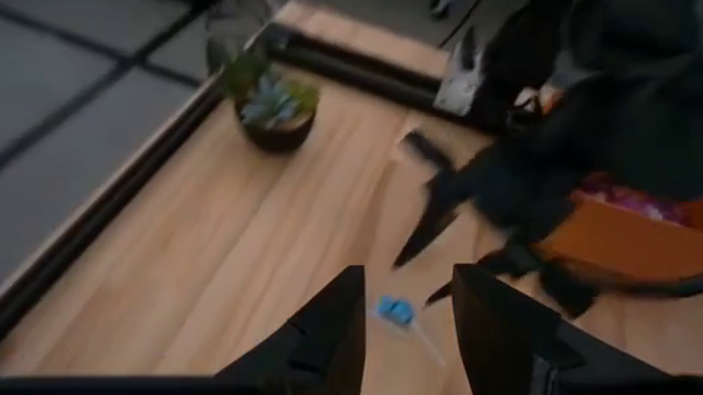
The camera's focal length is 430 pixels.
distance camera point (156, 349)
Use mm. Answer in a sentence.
The depth is 390 millimeters.
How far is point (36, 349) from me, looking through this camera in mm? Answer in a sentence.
The camera is 377 millimeters from point (36, 349).
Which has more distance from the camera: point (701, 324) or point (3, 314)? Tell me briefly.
Probably point (701, 324).
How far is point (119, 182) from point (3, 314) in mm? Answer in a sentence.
That's roughly 164 millimeters.
